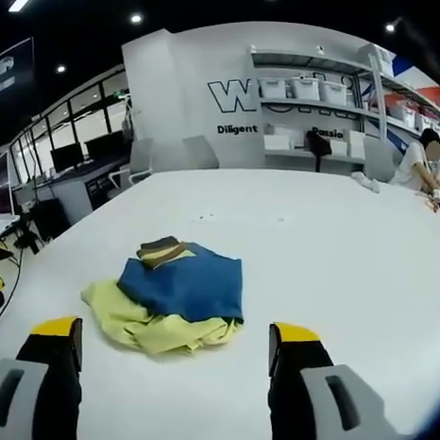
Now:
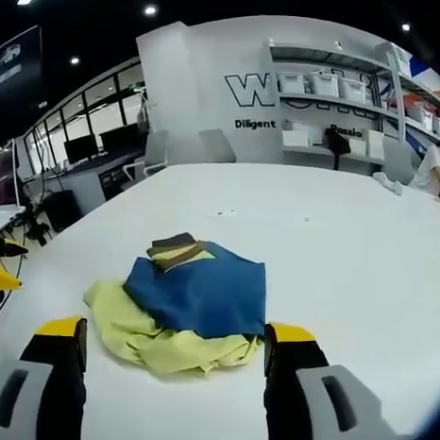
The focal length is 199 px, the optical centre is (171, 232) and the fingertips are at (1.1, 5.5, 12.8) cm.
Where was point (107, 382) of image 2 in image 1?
[107, 366]
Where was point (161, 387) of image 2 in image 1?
[154, 365]
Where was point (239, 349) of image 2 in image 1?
[219, 329]
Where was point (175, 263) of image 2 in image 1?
[161, 261]
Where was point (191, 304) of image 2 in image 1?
[176, 294]
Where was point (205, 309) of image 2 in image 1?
[189, 297]
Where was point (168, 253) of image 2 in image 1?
[155, 253]
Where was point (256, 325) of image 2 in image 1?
[233, 309]
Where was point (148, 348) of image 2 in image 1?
[142, 332]
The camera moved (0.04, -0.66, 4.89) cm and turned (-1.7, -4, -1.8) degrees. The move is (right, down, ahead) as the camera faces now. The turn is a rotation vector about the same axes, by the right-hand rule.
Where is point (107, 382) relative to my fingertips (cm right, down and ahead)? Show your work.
Same point in image 1: (107, 366)
Lens distortion: too large to triangulate
Depth ≈ 18.4 cm
Right of the camera ≈ -7.9 cm
Down from the camera ≈ 18.5 cm
Offset = (right, down, depth) - fingertips = (-7.9, 18.5, 18.4) - (1.1, 5.5, 12.8) = (-9.0, 13.0, 5.6) cm
Between the fingers? no
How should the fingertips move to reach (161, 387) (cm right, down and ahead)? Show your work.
Same point in image 1: (154, 365)
Lens distortion: too large to triangulate
Depth ≈ 17.5 cm
Right of the camera ≈ -1.1 cm
Down from the camera ≈ 17.5 cm
Offset = (right, down, depth) - fingertips = (-1.1, 17.5, 17.5) - (1.1, 5.5, 12.8) = (-2.2, 12.0, 4.7) cm
Between the fingers? no
